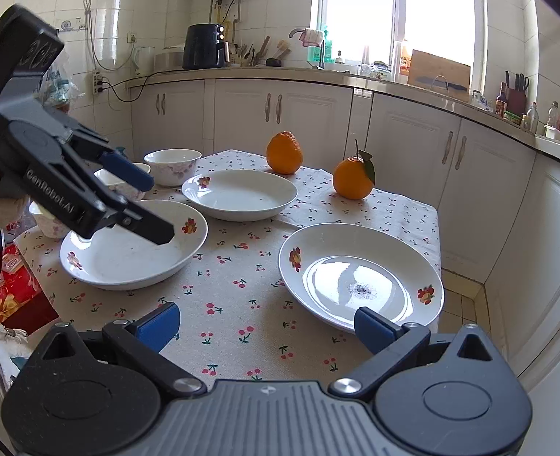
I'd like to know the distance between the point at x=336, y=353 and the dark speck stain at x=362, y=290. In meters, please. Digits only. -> 0.09
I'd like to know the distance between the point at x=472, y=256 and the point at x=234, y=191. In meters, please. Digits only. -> 1.12
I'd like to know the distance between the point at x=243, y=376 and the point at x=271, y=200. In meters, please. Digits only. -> 0.31
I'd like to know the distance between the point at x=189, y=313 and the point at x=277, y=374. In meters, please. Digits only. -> 0.10
